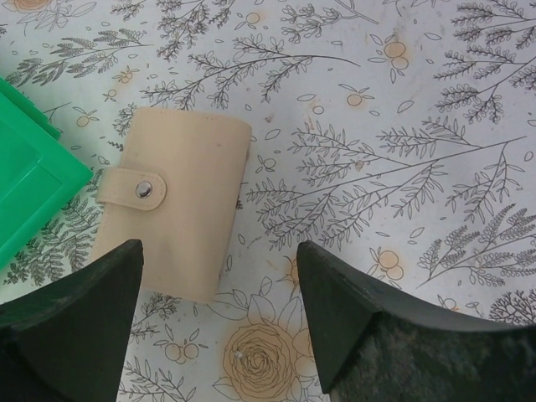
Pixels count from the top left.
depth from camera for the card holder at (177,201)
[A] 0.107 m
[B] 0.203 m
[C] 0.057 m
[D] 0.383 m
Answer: B
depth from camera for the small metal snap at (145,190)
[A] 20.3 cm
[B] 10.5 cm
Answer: A
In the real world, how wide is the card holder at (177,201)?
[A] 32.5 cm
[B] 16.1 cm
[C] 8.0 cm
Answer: C
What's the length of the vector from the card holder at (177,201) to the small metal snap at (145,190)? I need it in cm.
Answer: 1.9 cm
